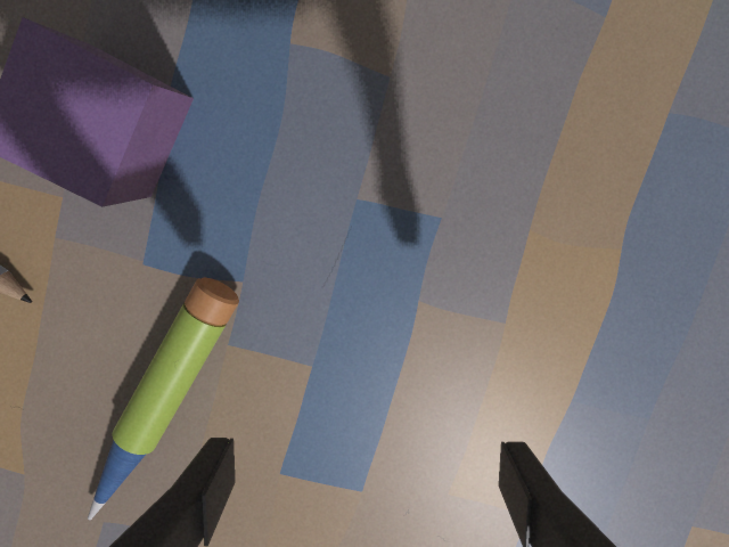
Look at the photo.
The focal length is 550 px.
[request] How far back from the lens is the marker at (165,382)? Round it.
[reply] 7 inches
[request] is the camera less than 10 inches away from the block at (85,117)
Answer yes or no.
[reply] yes
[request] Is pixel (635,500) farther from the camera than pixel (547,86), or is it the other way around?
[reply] pixel (635,500)
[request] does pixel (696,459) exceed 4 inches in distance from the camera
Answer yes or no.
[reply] yes
